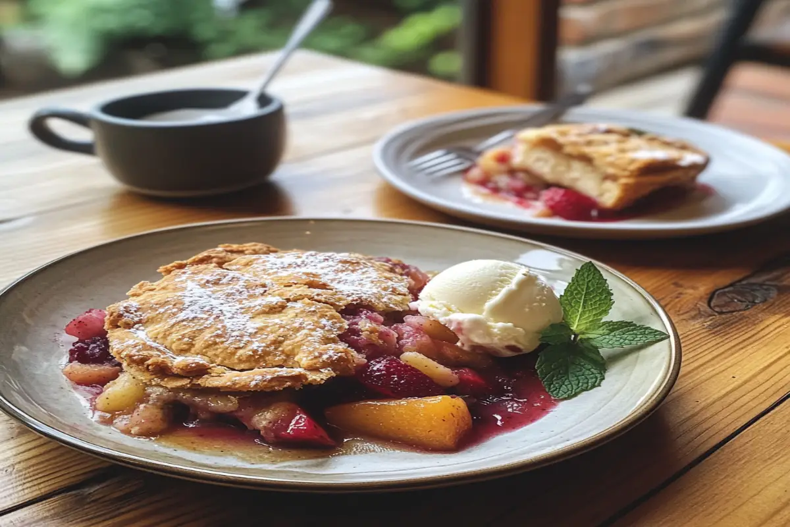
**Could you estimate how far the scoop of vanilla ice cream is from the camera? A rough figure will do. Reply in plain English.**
Roughly 467 mm.

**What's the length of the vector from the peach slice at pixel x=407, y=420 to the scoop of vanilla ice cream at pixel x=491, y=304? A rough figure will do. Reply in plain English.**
The distance is about 71 mm.

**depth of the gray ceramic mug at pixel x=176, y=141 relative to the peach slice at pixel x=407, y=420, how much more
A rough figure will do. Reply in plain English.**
About 225 mm further away.

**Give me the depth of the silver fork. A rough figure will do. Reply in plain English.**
Roughly 740 mm.

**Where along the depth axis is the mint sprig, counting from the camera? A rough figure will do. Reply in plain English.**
459 mm, roughly.

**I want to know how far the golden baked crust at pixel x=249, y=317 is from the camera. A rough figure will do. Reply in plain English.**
About 450 mm.

